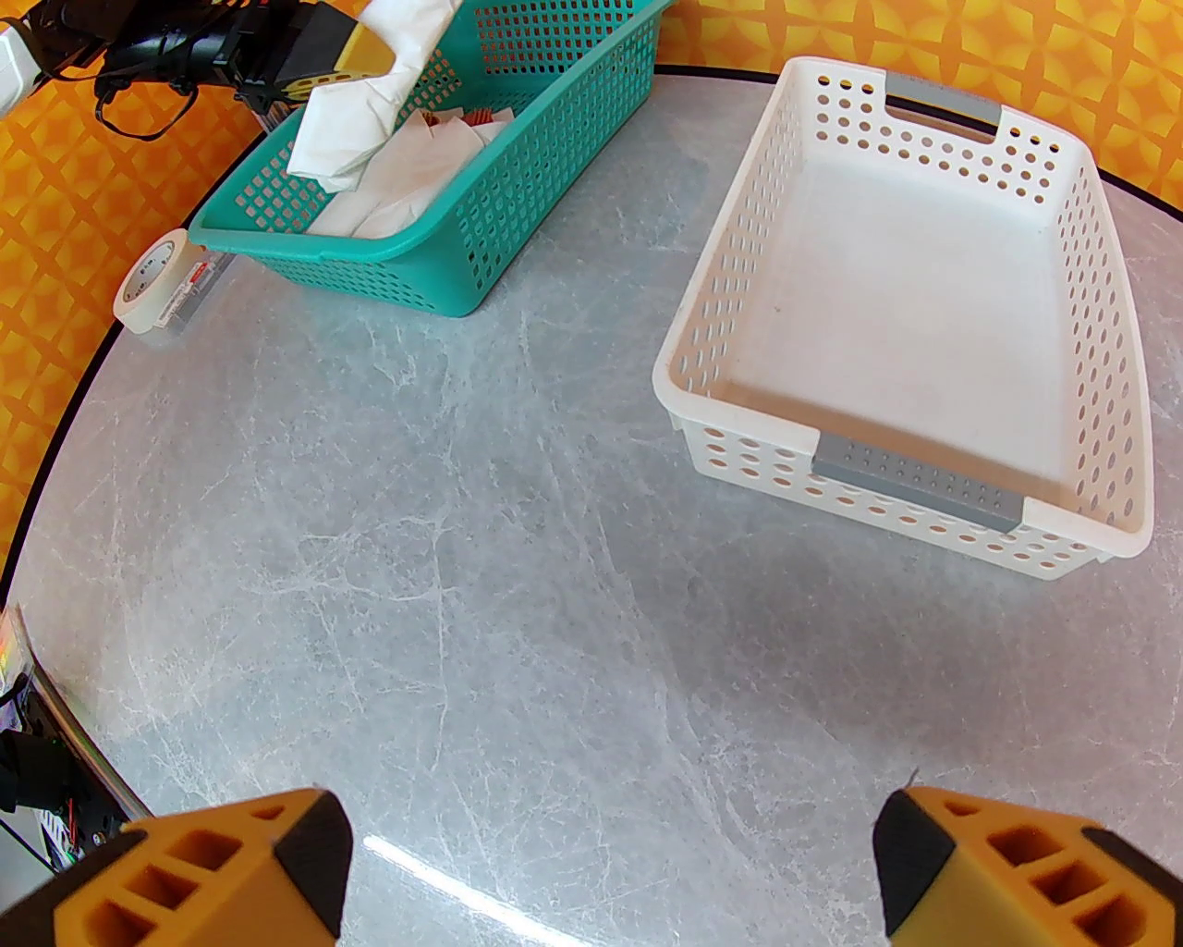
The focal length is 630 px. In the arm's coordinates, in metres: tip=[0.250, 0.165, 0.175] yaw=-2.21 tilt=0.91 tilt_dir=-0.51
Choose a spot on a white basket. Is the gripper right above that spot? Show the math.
White basket: pixel (906, 343)
Spot straight below the gripper: (679, 789)
Gap right in the image ~ 0.138 m
Gap up in the image ~ 0.211 m
Image right, in the arm's axes = (cos(yaw), sin(yaw)) = (cos(-2.21), sin(-2.21)) = (-0.597, -0.803)
Image up, in the arm's axes = (-sin(yaw), cos(yaw)) = (0.803, -0.597)
Move = gap right * image right + gap up * image up = 0.138 * (-0.597, -0.803) + 0.211 * (0.803, -0.597) = (0.087, -0.237) m
Target = tip + move = (0.250, 0.165) + (0.087, -0.237) = (0.337, -0.072) m
Distance to move = sqrt(0.087**2 + (-0.237)**2) = 0.252 m
Lined up (within 0.02 m)? 0.252 >= 0.02, so no
